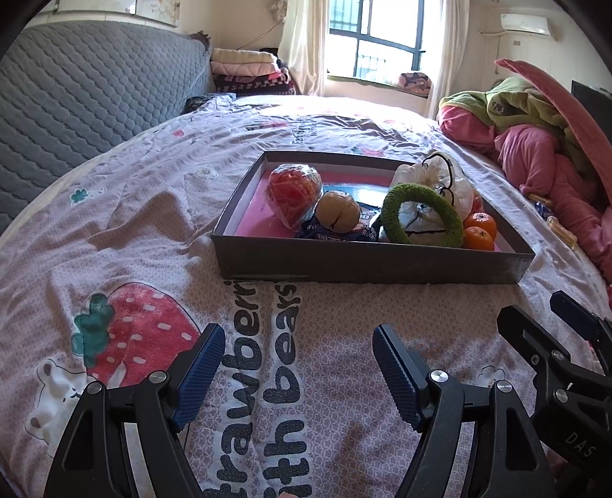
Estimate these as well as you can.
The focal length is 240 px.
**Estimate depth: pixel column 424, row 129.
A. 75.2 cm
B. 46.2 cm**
A. 75.2 cm

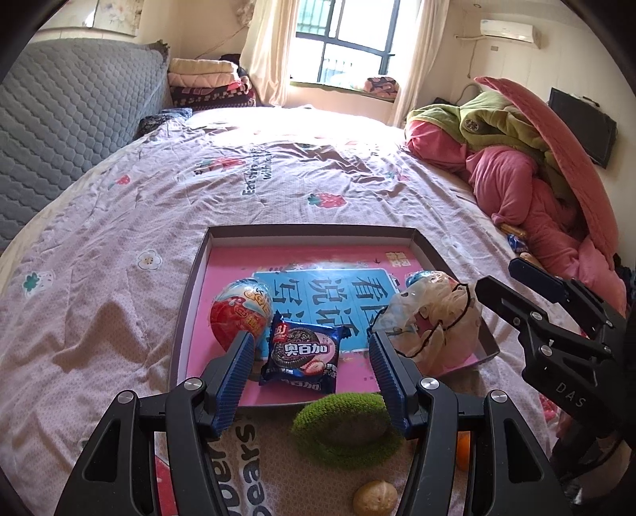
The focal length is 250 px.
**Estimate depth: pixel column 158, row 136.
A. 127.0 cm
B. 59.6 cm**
B. 59.6 cm

